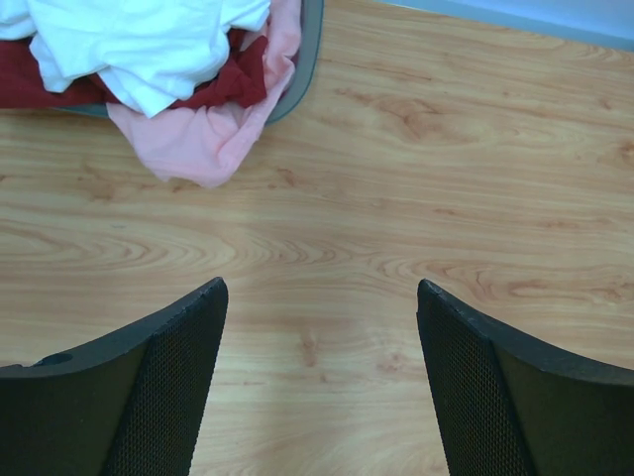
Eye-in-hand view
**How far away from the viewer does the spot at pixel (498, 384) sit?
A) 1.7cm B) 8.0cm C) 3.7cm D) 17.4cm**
B

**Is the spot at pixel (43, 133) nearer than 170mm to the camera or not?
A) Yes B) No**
B

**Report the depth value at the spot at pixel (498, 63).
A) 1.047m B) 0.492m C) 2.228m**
B

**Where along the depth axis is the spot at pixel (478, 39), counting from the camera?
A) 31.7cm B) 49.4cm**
B

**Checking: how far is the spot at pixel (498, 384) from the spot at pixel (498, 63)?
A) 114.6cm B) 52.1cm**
B

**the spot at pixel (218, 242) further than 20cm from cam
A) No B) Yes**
B

